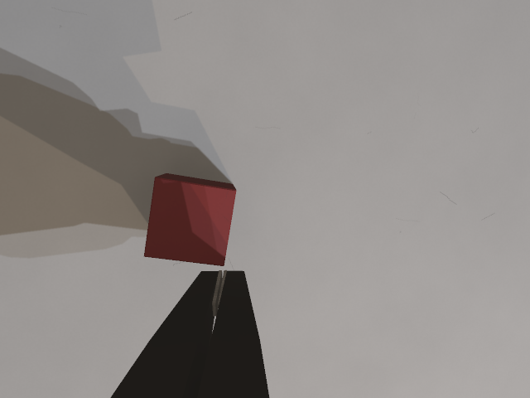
[INFO] the cube at (x=190, y=220) L/R of the gripper: left
[INFO] Gripper-view vertical move to the point at (x=434, y=14): up
[INFO] fingertip plane to the point at (x=113, y=133): 0.03 m
[INFO] alignment offset from the gripper axis to the point at (x=113, y=133): left: 0.05 m; up: 0.05 m
